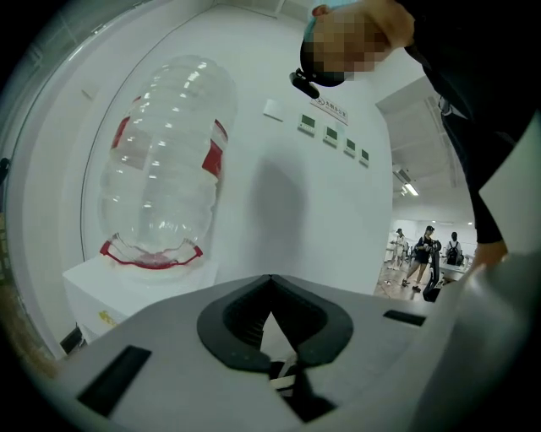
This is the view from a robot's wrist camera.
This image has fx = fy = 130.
**Depth order question: does pixel (183, 200) come after the inverted bottle seen at (165, 160) going away from the camera? (yes/no)**
Yes.

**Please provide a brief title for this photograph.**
Room Viewed from a Gripper Camera

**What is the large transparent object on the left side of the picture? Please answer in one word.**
Bottle

**Please identify which of pixel (211, 121) and pixel (266, 272) is nearest the camera.**
Pixel (211, 121).

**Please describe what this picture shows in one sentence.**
A wide-angle view over a gripper shows a large clear bottle with red markings on a white stand beside a white wall, a person in dark clothing leaning in from the upper right, and other people in the background.

